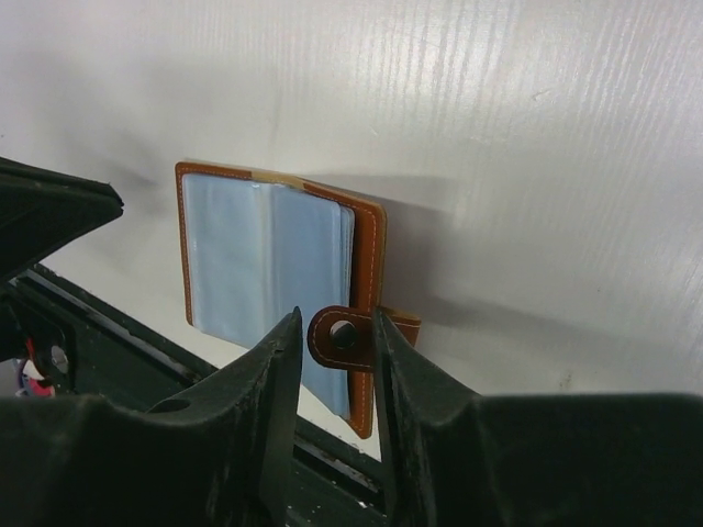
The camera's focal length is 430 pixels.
Query: Range to point <447, 385>? I need it in cm. Answer in a sentence.
Result: From where the picture was taken, point <447, 385> is about 8.4 centimeters away.
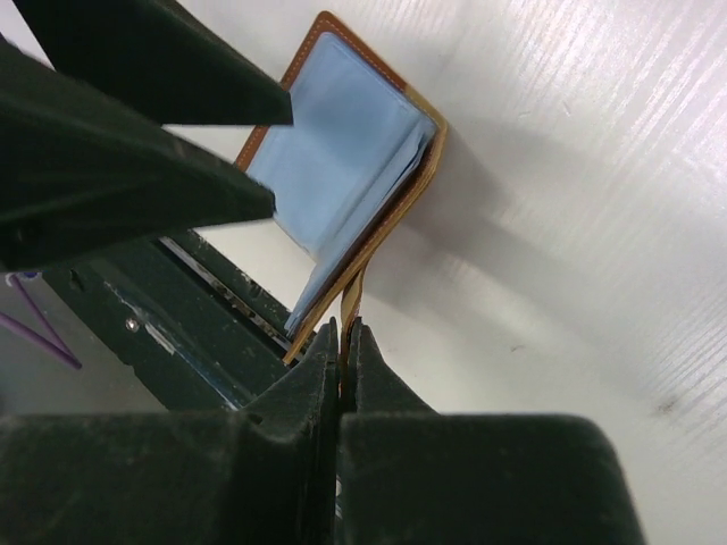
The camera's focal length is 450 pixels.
Query: Range to point <268, 91>? I need it in cm. Answer in a sentence.
Result: From where the picture was taken, point <268, 91> is about 15.9 centimeters away.
